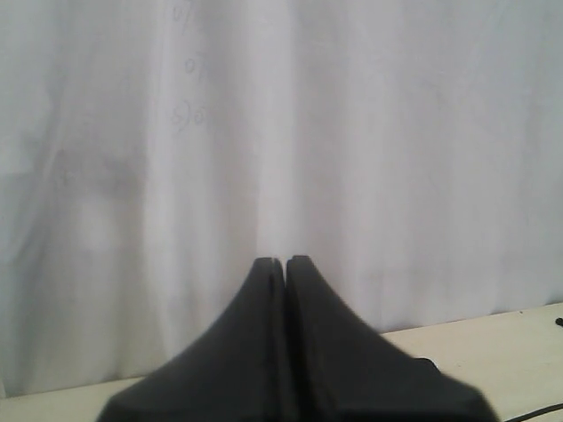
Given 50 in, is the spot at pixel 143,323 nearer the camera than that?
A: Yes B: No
A
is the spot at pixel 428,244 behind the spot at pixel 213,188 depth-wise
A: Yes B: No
A
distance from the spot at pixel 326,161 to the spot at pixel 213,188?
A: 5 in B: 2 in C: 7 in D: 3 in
C
